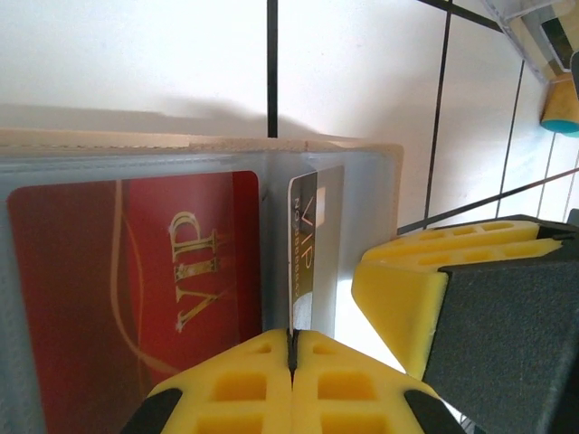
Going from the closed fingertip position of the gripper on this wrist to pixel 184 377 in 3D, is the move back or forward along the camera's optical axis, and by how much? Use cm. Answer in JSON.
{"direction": "back", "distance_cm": 2.7}

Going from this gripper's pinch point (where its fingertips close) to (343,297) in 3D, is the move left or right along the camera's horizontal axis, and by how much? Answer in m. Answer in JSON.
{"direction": "right", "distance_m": 0.021}

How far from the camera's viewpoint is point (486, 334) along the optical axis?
3.85 inches

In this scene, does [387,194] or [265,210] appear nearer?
[265,210]

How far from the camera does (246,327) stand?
10.7 centimetres

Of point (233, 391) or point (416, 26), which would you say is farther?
point (416, 26)

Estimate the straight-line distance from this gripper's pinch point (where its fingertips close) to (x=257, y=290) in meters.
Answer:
0.021

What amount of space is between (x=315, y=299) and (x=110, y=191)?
0.245ft

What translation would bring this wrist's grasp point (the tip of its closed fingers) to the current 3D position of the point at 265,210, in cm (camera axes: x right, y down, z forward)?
(-0.8, -3.7, 1.1)

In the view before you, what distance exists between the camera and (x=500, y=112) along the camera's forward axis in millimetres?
218

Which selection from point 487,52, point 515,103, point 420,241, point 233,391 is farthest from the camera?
point 515,103

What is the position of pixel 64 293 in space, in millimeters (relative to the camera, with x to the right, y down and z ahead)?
(-46, 15, 73)

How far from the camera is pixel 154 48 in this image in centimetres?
8.3

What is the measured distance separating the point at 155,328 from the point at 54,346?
0.021 meters

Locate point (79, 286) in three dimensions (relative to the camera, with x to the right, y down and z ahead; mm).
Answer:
(-44, 14, 74)

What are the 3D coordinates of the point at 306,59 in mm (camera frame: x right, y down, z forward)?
(6, -50, 112)

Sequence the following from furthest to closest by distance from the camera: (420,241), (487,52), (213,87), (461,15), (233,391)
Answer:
(487,52) → (461,15) → (420,241) → (213,87) → (233,391)

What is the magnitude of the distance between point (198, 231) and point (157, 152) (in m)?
0.021

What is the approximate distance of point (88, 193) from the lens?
0.236ft

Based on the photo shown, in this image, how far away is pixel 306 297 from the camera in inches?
4.55

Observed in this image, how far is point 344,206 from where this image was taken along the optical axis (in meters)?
0.134

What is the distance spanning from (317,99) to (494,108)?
0.148 metres

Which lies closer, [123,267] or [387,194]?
[123,267]

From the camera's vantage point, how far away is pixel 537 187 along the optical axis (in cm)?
30.3

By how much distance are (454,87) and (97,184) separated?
0.170 meters

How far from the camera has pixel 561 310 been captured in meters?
0.090

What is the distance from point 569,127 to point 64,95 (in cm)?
31.7
